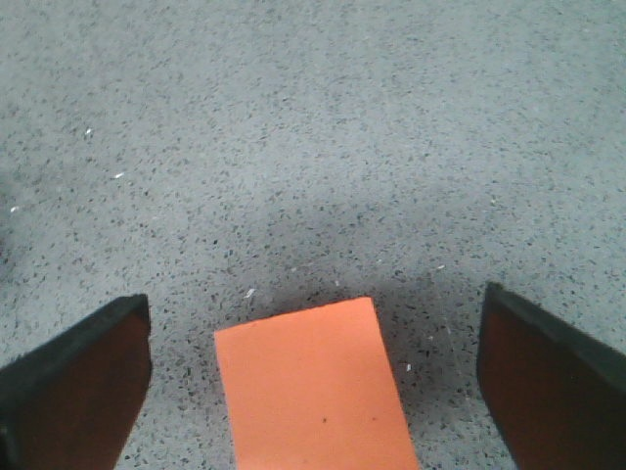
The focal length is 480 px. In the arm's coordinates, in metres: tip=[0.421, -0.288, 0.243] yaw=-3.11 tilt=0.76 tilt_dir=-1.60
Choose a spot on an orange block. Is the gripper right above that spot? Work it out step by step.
Orange block: pixel (314, 400)
Going straight down, the gripper lands at: (297, 373)
Error right in the picture ≈ 0.006 m
Error up in the picture ≈ -0.008 m
Picture right, in the arm's axes = (cos(yaw), sin(yaw)) = (cos(-3.11), sin(-3.11)) = (-1.000, -0.032)
Picture up, in the arm's axes = (-sin(yaw), cos(yaw)) = (0.032, -1.000)
Move = error right × picture right + error up × picture up = 0.006 × (-1.000, -0.032) + (-0.008) × (0.032, -1.000) = (-0.006, 0.008) m
New position = tip + move = (0.421, -0.288) + (-0.006, 0.008) = (0.415, -0.280) m
Distance to move = √((-0.006)² + 0.008²) = 0.010 m
Lined up (within 0.02 m)? 0.010 < 0.02, so yes
